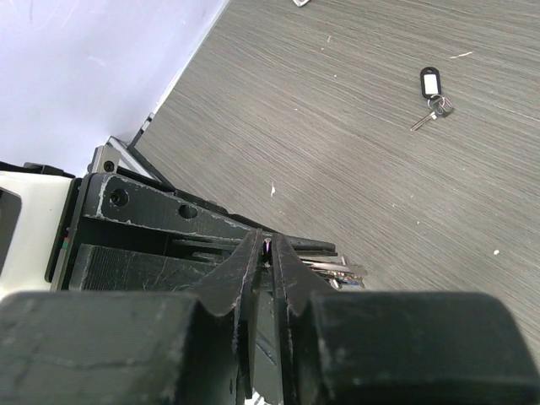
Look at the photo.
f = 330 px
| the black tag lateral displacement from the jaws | right 19.6 cm |
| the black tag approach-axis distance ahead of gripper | 29.1 cm |
